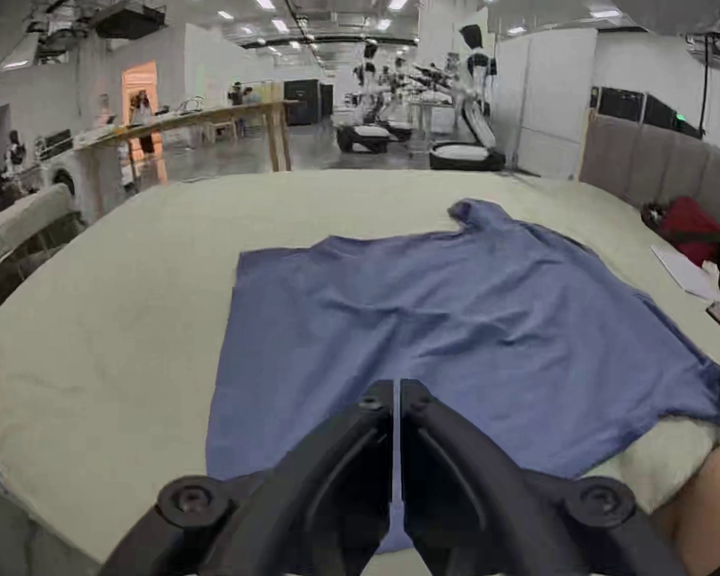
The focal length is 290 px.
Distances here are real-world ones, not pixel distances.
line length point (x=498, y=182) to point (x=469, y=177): 11.3cm
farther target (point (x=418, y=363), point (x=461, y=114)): Point (x=461, y=114)
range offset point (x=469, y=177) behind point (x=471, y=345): 66.6cm
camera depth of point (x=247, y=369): 29.6cm
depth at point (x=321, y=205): 70.7cm
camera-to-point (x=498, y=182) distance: 91.4cm
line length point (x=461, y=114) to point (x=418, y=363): 268.0cm
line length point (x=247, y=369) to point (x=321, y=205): 50.8cm
